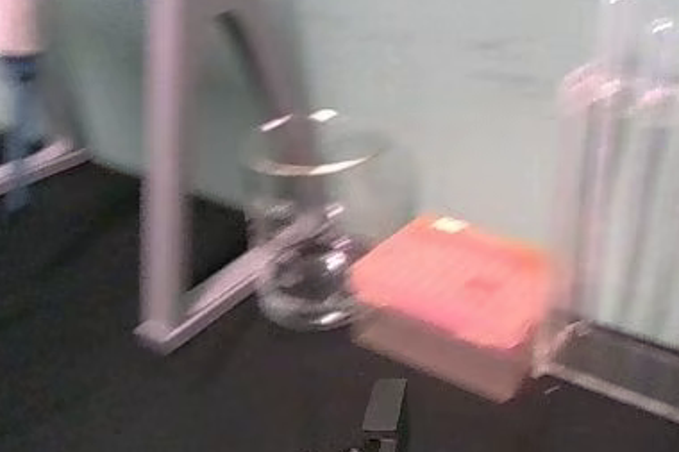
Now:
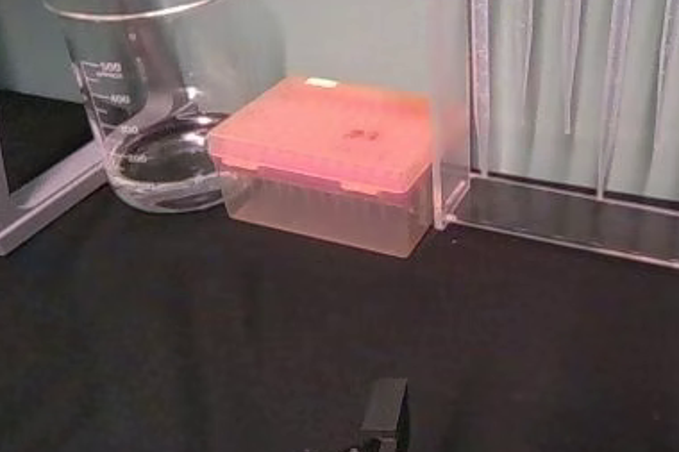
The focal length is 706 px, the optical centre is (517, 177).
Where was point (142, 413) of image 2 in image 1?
out of view
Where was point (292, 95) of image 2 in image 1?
[422, 236]
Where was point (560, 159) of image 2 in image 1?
[656, 320]
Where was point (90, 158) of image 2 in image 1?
[248, 266]
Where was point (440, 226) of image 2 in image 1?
[539, 374]
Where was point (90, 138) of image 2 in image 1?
[251, 247]
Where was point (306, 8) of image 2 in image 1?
[442, 158]
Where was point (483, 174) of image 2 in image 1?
[584, 323]
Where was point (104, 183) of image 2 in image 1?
[255, 290]
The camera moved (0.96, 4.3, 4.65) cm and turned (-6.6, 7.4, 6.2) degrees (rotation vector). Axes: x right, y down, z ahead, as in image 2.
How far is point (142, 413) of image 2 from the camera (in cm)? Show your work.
In image 1: out of view, so can't triangulate
Depth ≈ 27.9 cm
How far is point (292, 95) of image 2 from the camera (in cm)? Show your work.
In image 1: (422, 236)
Lens distortion: small
Corrected for the turn = (422, 236) rotated by (6.6, -7.4, -6.2) degrees = (330, 170)
Shift in y = 170 − 95 = 75 px
Pixels from centre = 170 − 177 = -7 px
Depth = (focal length × move down − pixels from centre × move ahead) / shift = (706 × 4.3 − (-7) × 4.65) / 75 = (3035.8 − (-32.55)) / 75 = 3068.35 / 75 = 40.9 cm
